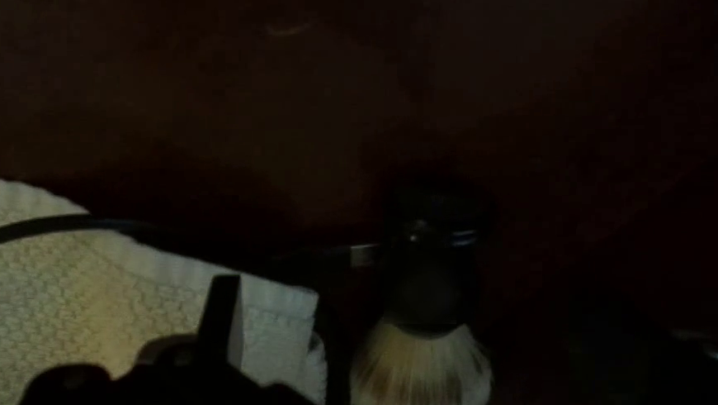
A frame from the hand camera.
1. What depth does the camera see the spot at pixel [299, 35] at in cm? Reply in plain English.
The distance from the camera to the spot at pixel [299, 35] is 18.3 cm.
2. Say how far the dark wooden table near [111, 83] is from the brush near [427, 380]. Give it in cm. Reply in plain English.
The distance of the dark wooden table near [111, 83] from the brush near [427, 380] is about 15.2 cm.
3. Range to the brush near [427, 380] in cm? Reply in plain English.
Along the camera's viewing axis, the brush near [427, 380] is 22.8 cm out.
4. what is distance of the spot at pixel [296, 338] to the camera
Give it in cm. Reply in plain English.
The distance between the lens and the spot at pixel [296, 338] is 20.2 cm.
